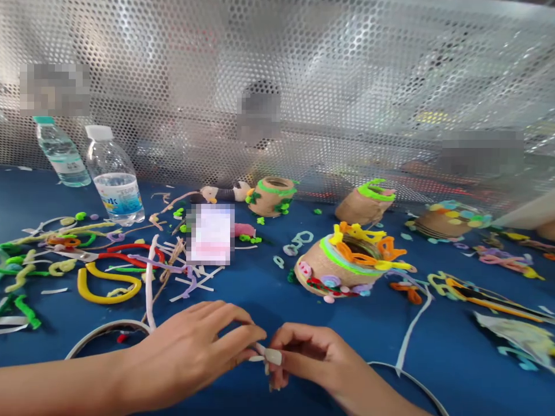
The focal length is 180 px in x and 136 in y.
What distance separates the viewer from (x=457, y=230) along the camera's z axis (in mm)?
591

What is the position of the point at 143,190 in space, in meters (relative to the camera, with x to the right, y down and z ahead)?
(-0.374, -0.068, 0.438)

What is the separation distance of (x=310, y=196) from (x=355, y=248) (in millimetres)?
363

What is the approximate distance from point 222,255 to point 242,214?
0.177 meters

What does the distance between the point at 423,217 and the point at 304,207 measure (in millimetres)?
303

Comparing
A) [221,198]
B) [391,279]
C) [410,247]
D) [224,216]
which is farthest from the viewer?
[410,247]

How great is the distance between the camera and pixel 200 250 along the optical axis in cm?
32.2

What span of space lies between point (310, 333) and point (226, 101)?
922.4cm

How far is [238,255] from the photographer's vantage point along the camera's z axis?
13.78 inches

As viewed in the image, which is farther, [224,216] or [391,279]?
[391,279]

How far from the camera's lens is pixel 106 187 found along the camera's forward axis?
0.784 ft

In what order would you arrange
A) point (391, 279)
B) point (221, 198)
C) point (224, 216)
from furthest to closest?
point (221, 198), point (391, 279), point (224, 216)

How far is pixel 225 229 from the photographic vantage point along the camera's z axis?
35.6 cm

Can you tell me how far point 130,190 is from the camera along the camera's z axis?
265 mm

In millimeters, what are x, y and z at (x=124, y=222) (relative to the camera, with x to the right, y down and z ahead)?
(-337, 43, 335)

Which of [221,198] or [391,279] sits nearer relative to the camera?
[391,279]

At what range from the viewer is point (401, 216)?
0.716m

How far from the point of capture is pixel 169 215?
0.381 metres

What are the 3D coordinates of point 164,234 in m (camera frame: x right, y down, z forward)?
(-0.229, 0.072, 0.328)

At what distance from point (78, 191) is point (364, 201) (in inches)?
28.88

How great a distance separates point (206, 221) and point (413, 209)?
2.409 ft

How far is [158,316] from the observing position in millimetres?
198
